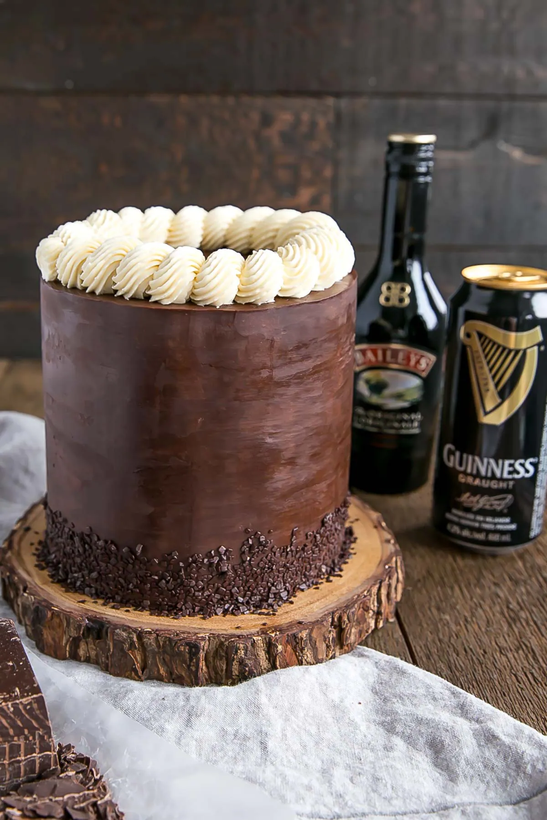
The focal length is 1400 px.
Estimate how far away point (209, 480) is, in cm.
68.9
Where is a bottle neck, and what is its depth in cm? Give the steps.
Position in the image: (404, 217)
Edges: (399, 263), (408, 173)
Size in pixels = sqrt((408 - 399)**2 + (263 - 173)**2) = 90 px
Real size ~ 5.5 cm
Depth = focal length * real size / size in pixels = 1400 * 5.5 / 90 = 85.6 cm
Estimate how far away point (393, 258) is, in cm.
87.1
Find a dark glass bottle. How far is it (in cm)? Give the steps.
Position in the image: (399, 335)
Edges: (389, 490), (409, 134)
Size in pixels = sqrt((409 - 389)**2 + (490 - 134)**2) = 357 px
Real size ~ 22.2 cm
Depth = focal length * real size / size in pixels = 1400 * 22.2 / 357 = 87.1 cm
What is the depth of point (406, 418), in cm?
87.5
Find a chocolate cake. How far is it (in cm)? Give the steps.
Position in the image: (196, 435)
Edges: (170, 612), (245, 212)
Size in pixels = sqrt((245 - 170)**2 + (612 - 212)**2) = 407 px
Real size ~ 20.3 cm
Depth = focal length * real size / size in pixels = 1400 * 20.3 / 407 = 69.8 cm
